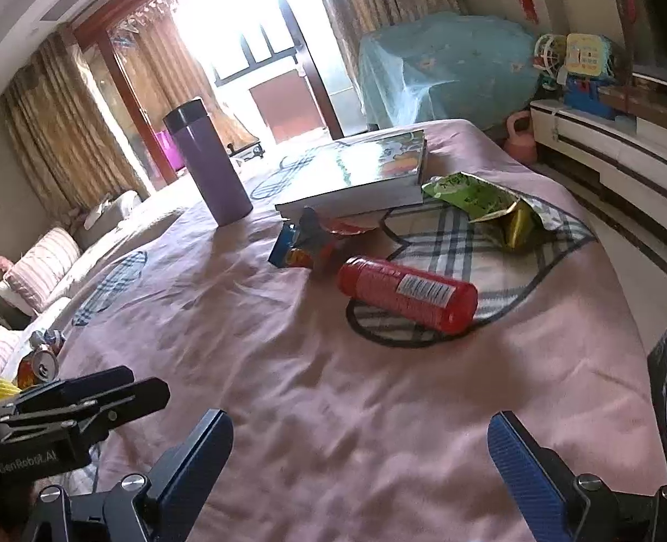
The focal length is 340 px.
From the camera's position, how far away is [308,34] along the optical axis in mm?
1964

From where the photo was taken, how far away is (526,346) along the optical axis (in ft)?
0.499

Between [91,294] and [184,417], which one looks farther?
[91,294]

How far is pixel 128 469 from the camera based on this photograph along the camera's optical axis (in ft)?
0.601

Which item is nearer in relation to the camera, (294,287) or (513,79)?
(294,287)

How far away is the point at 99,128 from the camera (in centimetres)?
188.7

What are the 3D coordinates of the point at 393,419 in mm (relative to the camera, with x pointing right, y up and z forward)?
(29, -73, 152)

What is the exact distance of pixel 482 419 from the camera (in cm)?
13.2

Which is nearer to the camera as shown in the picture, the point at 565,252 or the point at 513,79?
the point at 565,252

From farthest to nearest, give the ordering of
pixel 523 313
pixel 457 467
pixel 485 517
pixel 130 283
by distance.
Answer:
pixel 130 283 > pixel 523 313 > pixel 457 467 > pixel 485 517

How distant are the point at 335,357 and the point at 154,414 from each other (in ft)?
0.506

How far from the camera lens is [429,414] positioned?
146 millimetres

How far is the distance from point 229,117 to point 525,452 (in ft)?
12.856

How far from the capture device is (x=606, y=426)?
9.5 cm

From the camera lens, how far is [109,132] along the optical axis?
193.0cm

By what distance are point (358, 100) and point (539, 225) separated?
2.345 metres

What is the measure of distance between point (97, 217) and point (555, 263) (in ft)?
8.774

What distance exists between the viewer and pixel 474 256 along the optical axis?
22.6 cm

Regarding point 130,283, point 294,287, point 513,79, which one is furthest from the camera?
point 513,79

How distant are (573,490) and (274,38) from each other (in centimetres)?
403.7

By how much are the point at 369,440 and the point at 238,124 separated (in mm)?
3850

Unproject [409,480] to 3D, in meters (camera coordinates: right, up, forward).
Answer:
(0.033, -0.091, 0.123)

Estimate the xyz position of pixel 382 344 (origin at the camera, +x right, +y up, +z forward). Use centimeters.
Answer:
(2.9, -4.4, 19.6)
